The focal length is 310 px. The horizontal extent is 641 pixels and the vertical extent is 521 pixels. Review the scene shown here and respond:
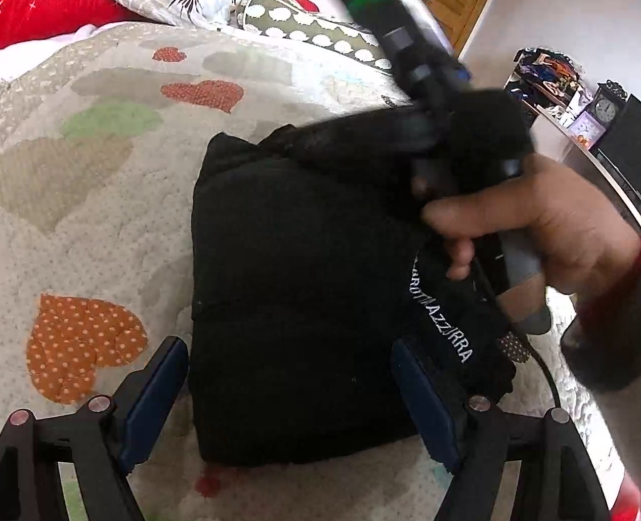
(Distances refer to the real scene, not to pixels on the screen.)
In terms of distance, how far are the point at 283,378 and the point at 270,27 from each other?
2.158 ft

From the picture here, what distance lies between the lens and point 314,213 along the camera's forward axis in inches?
5.58

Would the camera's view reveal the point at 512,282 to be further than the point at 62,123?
No

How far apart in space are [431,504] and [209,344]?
0.134 metres

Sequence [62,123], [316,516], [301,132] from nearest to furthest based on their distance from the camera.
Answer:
[316,516]
[301,132]
[62,123]

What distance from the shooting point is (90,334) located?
10.8cm

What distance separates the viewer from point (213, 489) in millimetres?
91

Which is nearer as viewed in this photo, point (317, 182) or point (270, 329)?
point (270, 329)

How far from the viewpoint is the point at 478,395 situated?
3.03 inches

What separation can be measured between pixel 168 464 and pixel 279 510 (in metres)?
0.048

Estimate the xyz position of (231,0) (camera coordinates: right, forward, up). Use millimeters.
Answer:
(-205, 562, 663)

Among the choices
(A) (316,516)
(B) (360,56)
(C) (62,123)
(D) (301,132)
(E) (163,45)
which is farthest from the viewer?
(B) (360,56)

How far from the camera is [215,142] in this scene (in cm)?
19.4

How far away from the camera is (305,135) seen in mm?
138

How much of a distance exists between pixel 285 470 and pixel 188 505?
4.2cm

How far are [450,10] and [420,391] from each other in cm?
318.2

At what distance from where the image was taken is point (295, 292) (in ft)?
0.412

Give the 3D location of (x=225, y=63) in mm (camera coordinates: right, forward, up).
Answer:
(-121, 345, 265)

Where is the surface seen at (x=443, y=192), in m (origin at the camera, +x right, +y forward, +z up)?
(0.058, 0.135, 0.031)

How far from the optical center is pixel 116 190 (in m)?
0.162

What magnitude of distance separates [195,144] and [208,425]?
204 millimetres

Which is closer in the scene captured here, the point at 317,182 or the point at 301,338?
the point at 301,338

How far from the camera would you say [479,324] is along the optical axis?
137 mm
